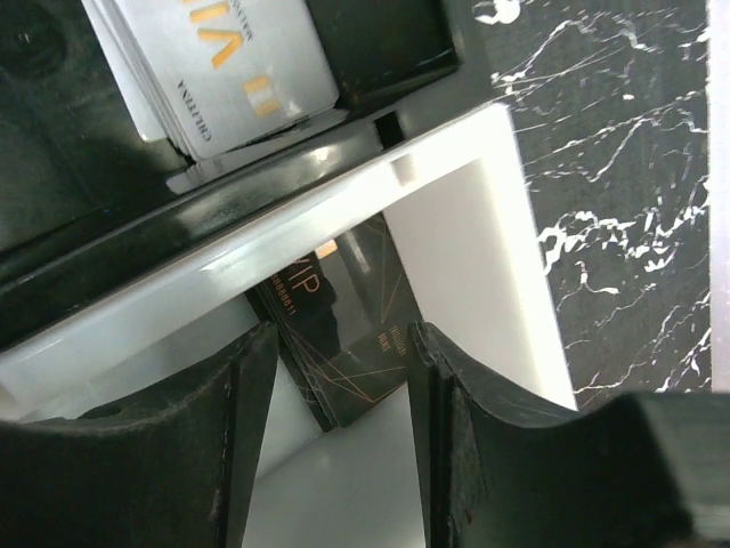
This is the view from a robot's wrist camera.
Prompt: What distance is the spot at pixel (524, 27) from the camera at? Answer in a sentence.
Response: Seen from the camera, the spot at pixel (524, 27) lies at a depth of 0.213 m.

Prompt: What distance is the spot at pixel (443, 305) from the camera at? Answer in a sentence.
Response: Seen from the camera, the spot at pixel (443, 305) lies at a depth of 0.171 m.

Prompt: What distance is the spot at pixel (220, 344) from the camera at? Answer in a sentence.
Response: Seen from the camera, the spot at pixel (220, 344) lies at a depth of 0.164 m.

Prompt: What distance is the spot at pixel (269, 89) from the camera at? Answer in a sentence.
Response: Seen from the camera, the spot at pixel (269, 89) lies at a depth of 0.144 m.

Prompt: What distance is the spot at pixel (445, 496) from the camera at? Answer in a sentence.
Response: Seen from the camera, the spot at pixel (445, 496) lies at a depth of 0.085 m.

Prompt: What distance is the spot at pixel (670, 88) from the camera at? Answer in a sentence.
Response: Seen from the camera, the spot at pixel (670, 88) lies at a depth of 0.280 m.

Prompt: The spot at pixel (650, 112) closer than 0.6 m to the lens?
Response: Yep.

